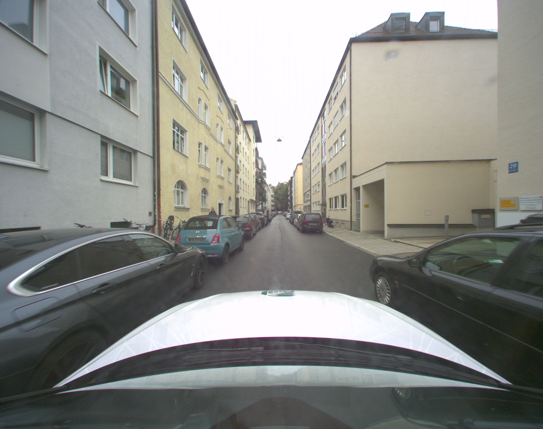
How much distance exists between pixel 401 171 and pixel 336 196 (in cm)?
974

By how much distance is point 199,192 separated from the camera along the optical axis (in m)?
14.7

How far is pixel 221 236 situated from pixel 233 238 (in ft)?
2.86

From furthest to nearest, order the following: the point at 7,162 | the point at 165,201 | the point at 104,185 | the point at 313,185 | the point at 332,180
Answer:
the point at 313,185 > the point at 332,180 > the point at 165,201 > the point at 104,185 > the point at 7,162

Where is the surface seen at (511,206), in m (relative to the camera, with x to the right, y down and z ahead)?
(5.93, -0.16, 5.09)

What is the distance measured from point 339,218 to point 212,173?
12.5 m

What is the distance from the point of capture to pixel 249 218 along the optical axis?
12.1 meters

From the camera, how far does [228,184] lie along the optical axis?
23.1 metres

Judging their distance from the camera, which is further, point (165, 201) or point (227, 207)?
point (227, 207)

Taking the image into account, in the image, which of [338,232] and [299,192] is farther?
[299,192]

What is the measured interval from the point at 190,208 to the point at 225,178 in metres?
9.45

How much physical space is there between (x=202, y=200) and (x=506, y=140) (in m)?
16.0

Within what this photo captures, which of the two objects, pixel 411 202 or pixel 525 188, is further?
pixel 411 202

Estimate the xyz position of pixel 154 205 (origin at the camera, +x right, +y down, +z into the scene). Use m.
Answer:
(-5.42, -0.36, 9.12)

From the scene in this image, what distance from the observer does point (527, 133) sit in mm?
4810

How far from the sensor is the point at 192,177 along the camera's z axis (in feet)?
44.6

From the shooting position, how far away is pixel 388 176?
35.8 ft

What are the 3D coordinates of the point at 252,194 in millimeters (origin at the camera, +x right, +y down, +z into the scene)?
(-4591, -3660, 40275)

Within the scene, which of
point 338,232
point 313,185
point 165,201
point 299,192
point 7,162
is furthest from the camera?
point 299,192

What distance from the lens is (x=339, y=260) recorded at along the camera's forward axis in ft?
21.4

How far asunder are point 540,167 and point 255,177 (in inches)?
1696

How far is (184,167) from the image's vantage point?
489 inches

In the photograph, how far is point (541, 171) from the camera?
4.56 meters
